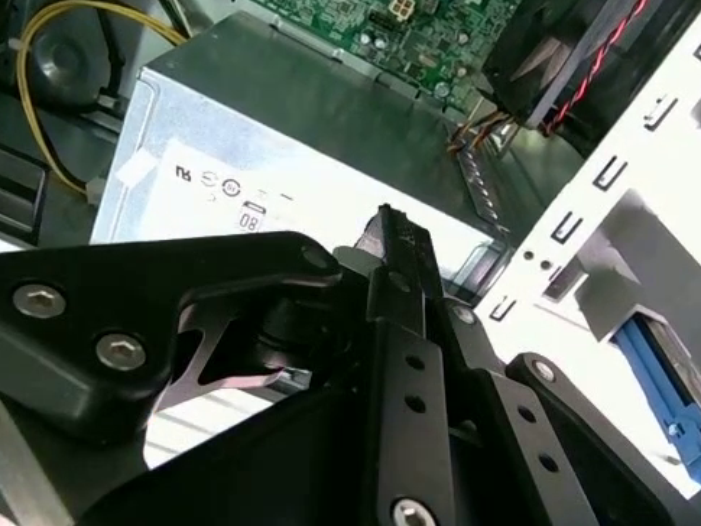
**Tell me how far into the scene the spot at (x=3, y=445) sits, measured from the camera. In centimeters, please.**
7.3 centimeters

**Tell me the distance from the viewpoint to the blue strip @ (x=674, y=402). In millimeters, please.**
304 millimeters

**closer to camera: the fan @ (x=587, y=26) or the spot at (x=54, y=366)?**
the spot at (x=54, y=366)

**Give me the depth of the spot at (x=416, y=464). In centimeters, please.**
7.2 centimeters

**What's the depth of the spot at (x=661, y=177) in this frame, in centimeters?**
35.2 centimeters

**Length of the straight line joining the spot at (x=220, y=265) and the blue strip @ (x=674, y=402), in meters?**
0.292 meters

